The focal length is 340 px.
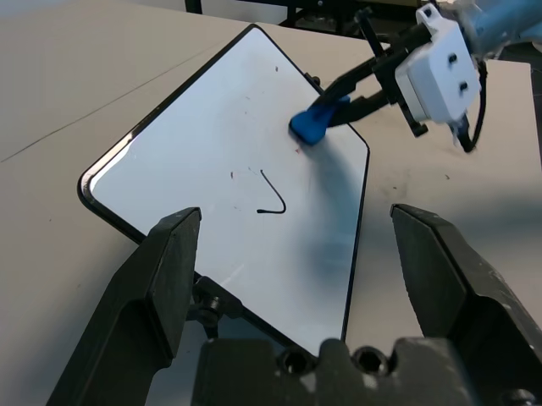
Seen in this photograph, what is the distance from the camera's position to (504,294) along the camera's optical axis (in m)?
0.071

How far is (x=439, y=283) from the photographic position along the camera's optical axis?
0.085 m

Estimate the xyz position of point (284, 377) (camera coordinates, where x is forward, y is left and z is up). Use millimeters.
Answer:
(55, -2, -29)

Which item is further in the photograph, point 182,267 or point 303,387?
point 182,267

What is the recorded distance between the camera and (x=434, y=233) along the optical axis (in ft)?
0.298

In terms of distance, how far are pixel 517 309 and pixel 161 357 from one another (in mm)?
79

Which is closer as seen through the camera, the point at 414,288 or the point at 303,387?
the point at 303,387

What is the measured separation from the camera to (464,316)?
75 millimetres

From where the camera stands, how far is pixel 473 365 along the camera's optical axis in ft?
0.251

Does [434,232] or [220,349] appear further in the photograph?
[434,232]

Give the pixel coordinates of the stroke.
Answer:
(284, 204)

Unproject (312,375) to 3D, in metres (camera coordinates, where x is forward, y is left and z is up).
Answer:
(0.056, -0.007, -0.028)

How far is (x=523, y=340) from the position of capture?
0.204 ft

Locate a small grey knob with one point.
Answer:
(208,301)

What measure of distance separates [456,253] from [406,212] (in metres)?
0.027

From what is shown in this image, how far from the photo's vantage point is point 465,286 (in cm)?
7.4

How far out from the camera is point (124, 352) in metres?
0.067

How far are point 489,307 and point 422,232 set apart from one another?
0.097 ft

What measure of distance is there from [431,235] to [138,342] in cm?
7.8
